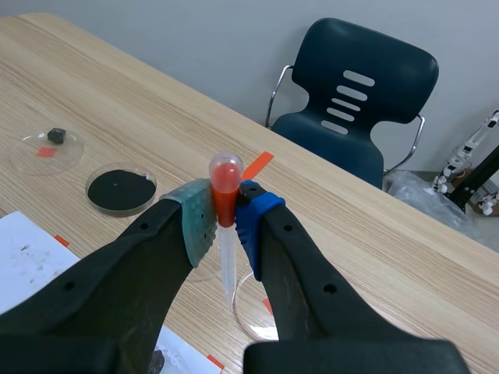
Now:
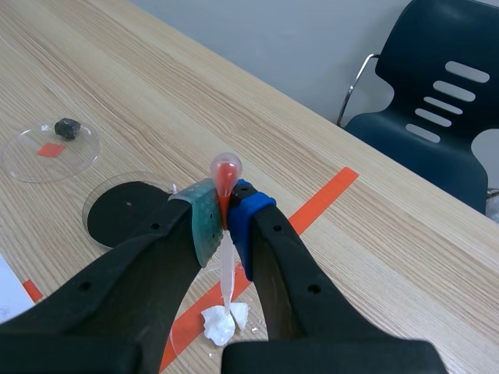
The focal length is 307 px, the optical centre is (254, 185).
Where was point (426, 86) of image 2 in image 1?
[331, 89]
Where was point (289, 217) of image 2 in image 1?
hidden
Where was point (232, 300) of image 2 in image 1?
hidden
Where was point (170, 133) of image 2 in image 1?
[136, 135]
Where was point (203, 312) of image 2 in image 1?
hidden
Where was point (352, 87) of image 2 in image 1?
[274, 92]
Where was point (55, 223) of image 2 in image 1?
[65, 200]
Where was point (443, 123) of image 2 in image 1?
[348, 118]
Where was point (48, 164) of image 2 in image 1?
[47, 162]
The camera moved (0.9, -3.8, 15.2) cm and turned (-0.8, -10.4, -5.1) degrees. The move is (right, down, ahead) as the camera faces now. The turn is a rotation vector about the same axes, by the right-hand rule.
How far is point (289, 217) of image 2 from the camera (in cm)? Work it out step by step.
In image 1: hidden, so can't triangulate
Depth: about 31.0 cm
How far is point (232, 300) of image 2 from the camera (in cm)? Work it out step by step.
In image 1: hidden, so can't triangulate
Depth: about 24.6 cm
